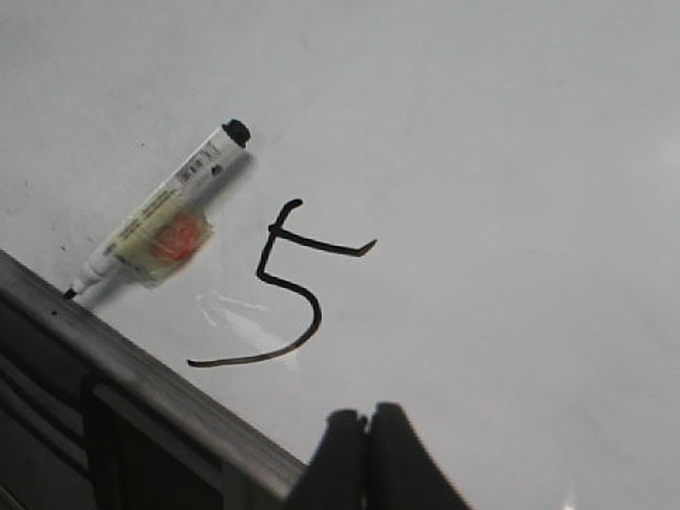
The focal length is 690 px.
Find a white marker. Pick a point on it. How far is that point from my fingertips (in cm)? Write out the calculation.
Where the fingertips would meet: pixel (377, 458), depth ≈ 11.7 cm
White marker: pixel (225, 145), depth ≈ 35.6 cm
Forward = object depth - fingertip depth = 35.6 - 11.7 = 23.9 cm
Right of the fingertips ≈ -7.7 cm
Down from the fingertips ≈ -9.7 cm
Total distance = sqrt(forward^2 + right^2 + down^2) = sqrt(23.9^2 + (-7.7)^2 + (-9.7)^2) = 26.9 cm
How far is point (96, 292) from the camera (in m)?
0.386
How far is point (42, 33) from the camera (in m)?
0.470
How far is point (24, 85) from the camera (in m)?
0.462
